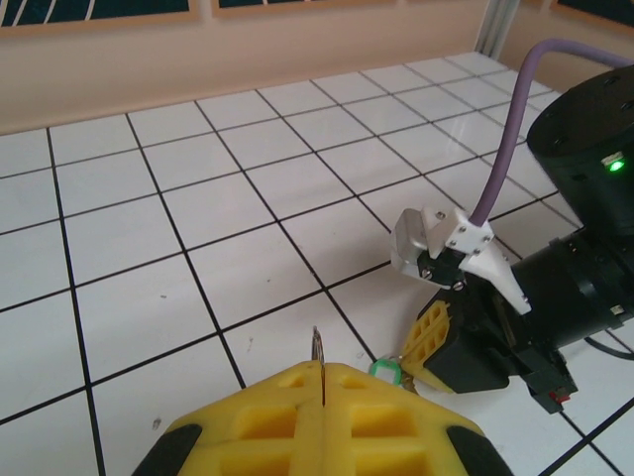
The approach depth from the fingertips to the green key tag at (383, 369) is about sixteen centimetres.
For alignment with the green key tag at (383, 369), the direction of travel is right.
